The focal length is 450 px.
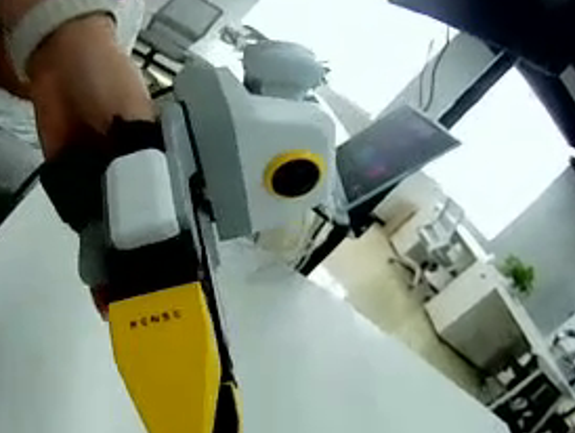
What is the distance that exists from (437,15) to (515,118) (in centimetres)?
432.0

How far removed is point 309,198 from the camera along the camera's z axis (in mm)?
218

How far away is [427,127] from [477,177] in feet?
14.003

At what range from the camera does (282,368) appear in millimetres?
511

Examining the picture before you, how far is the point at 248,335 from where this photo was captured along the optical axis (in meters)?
0.517

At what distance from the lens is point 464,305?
3687 millimetres

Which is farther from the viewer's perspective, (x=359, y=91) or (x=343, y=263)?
(x=359, y=91)

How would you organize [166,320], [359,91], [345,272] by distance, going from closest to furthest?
[166,320] < [345,272] < [359,91]

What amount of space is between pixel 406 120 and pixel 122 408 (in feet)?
2.650

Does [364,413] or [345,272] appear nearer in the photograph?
[364,413]

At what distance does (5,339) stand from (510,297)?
154.78 inches

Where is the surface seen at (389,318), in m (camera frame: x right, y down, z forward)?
(0.781, 0.742, 3.255)

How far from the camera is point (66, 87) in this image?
187 mm

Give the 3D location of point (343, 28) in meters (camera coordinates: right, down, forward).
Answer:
(0.557, -1.820, 3.983)

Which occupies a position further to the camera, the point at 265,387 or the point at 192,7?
the point at 192,7

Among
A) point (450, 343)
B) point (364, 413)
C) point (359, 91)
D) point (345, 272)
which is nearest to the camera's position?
point (364, 413)

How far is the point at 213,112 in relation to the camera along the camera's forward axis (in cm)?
17.7

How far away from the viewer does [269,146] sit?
7.46 inches

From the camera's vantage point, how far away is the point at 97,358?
0.337 metres

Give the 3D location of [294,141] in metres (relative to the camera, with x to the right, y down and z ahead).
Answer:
(0.004, -0.033, 0.193)

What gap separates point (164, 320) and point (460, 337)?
408.5 cm

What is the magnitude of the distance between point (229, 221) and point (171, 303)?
95mm

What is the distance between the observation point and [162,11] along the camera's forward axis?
339.1 cm
